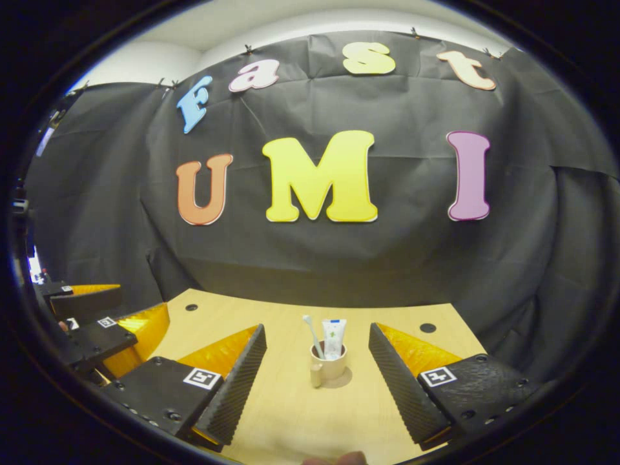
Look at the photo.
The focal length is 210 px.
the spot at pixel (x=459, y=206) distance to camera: 48.4 centimeters
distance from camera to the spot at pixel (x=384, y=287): 61.4 centimeters
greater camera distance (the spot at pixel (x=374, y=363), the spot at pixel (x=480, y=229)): the spot at pixel (x=480, y=229)
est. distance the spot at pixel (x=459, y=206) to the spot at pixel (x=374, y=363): 53.3 centimeters
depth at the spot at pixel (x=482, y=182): 44.2 centimeters
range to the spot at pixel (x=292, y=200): 65.7 centimeters
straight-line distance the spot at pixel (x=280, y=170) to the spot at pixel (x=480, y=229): 67.5 centimeters
